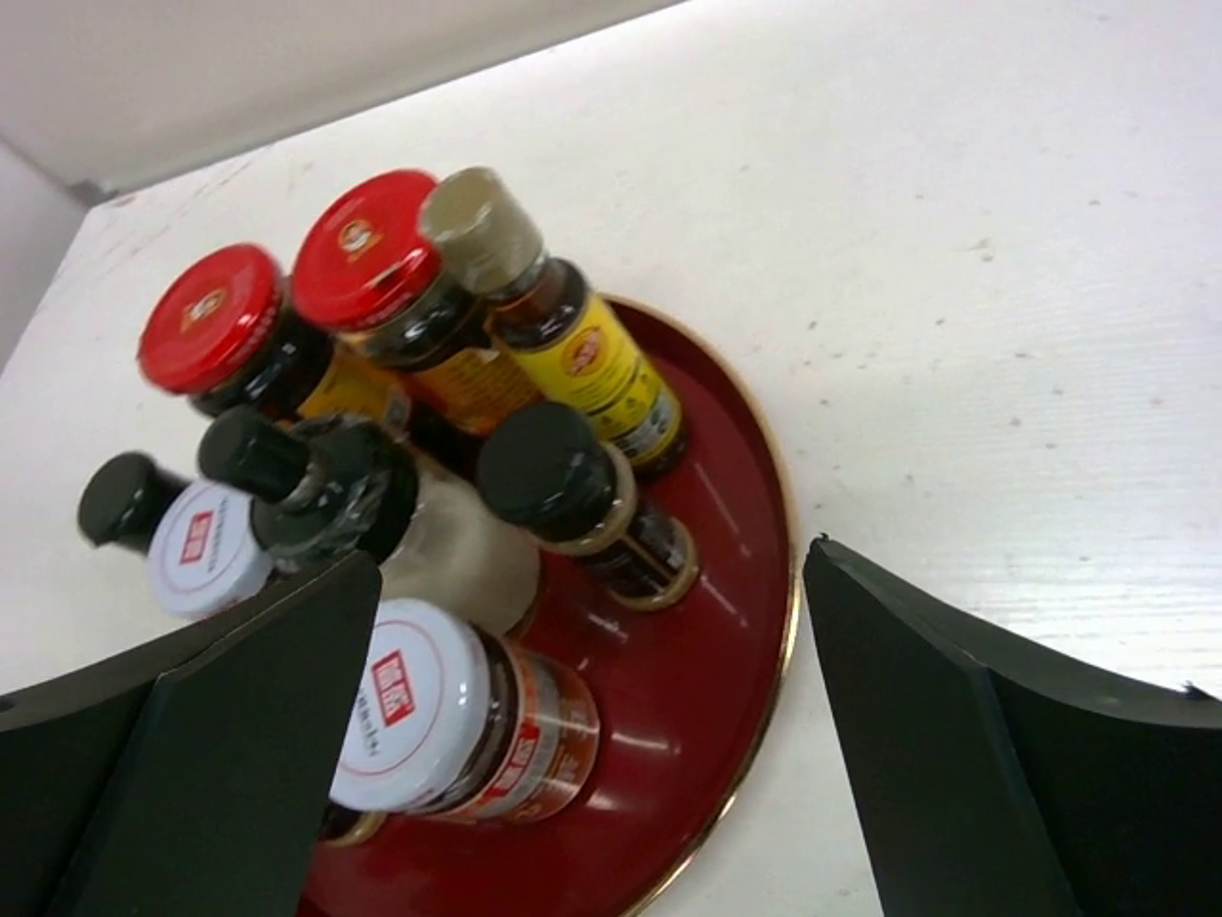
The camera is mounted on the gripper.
[request] From this photo, how wide is the black-lidded jar @ (548, 478)?
A: 1.2 centimeters
B: 6.0 centimeters
C: 2.1 centimeters
D: 3.5 centimeters
[reply] D
[request] Tell me the distance from the camera to the black-lidded jar @ (548, 478).
A: 4.6 centimeters
B: 7.7 centimeters
C: 13.0 centimeters
D: 22.0 centimeters
[reply] D
[request] Not the pixel distance, the real one: how far is the white-lidded jar @ (468, 726) from the black-lidded jar @ (548, 478)?
A: 15.8 centimeters
B: 33.8 centimeters
C: 7.4 centimeters
D: 72.2 centimeters
[reply] C
